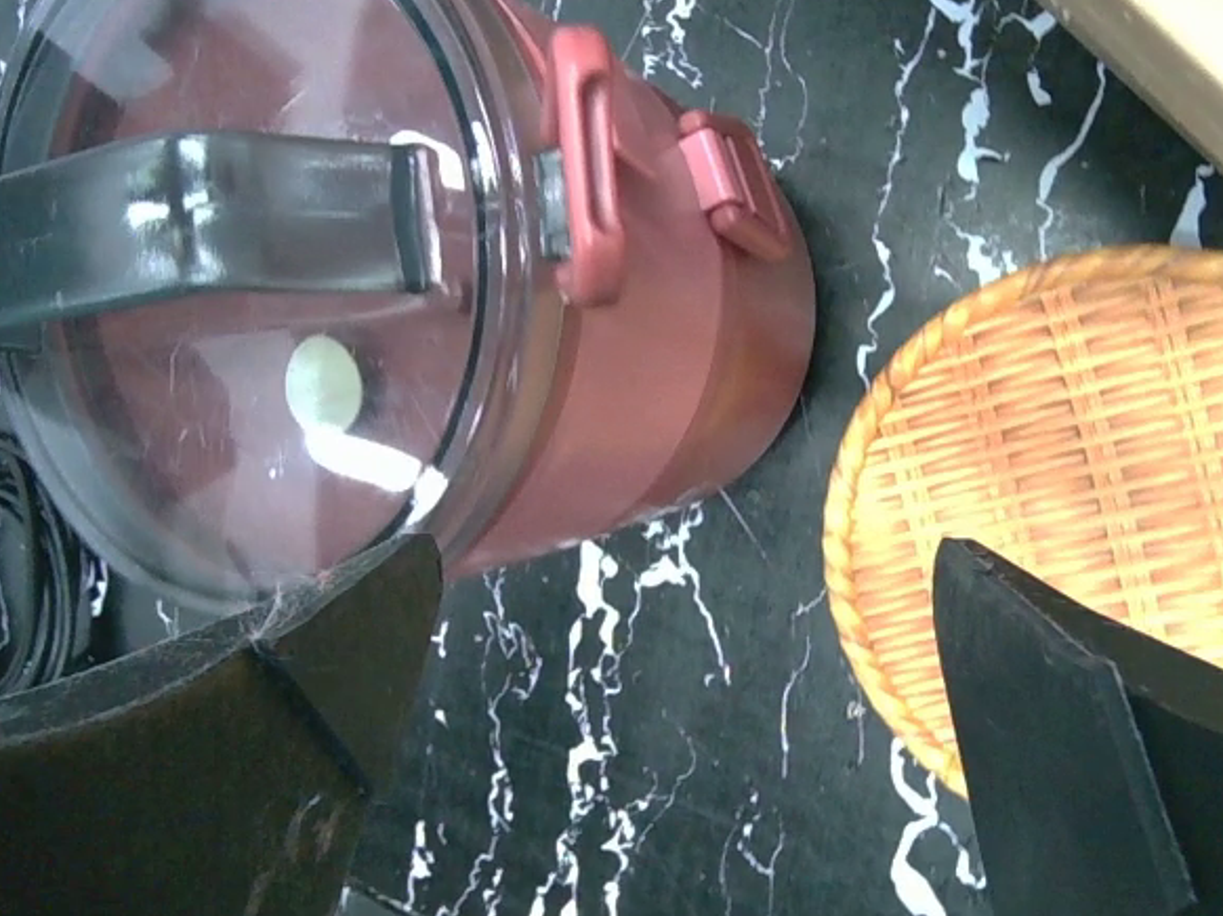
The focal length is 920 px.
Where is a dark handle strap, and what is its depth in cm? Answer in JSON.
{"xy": [146, 219], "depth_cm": 13.5}
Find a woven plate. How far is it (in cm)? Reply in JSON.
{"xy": [1154, 419], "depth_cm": 26.6}
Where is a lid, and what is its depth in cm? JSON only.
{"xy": [251, 261], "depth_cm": 13.7}
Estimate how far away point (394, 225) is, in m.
0.15
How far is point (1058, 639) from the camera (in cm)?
9.6
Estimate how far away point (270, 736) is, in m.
0.10
